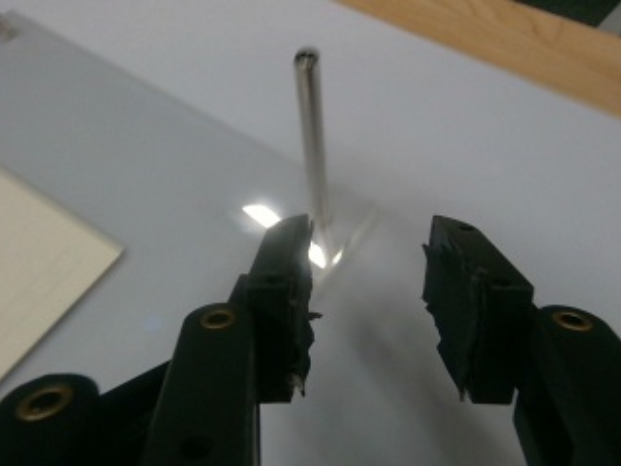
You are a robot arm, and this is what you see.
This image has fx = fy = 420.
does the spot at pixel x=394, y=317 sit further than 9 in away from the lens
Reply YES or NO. NO
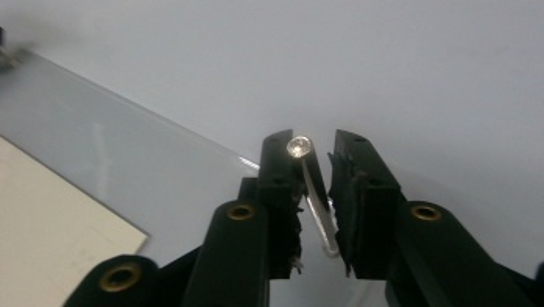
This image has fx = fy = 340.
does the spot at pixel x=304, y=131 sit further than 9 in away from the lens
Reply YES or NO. NO
